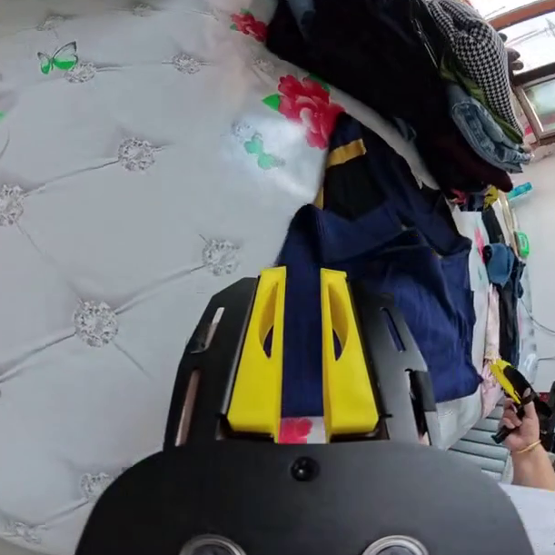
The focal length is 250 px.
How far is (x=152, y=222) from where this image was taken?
0.18m

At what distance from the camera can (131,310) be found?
170mm

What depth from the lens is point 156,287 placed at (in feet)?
0.59

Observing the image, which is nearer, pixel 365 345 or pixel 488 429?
pixel 365 345

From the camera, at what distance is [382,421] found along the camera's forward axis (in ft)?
0.20

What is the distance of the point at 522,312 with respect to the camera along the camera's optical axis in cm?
107.7

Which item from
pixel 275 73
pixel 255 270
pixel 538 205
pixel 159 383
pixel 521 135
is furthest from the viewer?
pixel 538 205

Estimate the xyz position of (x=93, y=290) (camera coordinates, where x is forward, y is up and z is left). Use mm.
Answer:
(157, -10, 131)

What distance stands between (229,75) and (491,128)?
18.27 inches

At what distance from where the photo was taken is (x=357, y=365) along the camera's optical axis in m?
0.07

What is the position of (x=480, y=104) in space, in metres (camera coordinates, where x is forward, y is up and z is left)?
(0.283, 0.300, -0.338)

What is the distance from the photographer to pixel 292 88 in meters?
0.28

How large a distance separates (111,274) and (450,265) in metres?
0.53

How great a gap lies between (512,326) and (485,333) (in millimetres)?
307

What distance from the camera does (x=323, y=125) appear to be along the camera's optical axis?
30.5 cm

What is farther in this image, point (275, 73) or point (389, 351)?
point (275, 73)

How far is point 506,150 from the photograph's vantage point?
1.143ft

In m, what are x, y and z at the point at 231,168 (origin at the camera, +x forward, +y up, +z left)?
(0.226, 0.101, 0.045)

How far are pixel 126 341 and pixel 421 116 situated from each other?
1.734 feet

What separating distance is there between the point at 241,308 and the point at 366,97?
428 mm

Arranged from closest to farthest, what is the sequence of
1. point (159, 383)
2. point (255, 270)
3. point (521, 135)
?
point (159, 383) → point (255, 270) → point (521, 135)

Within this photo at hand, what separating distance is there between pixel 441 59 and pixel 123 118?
480 millimetres
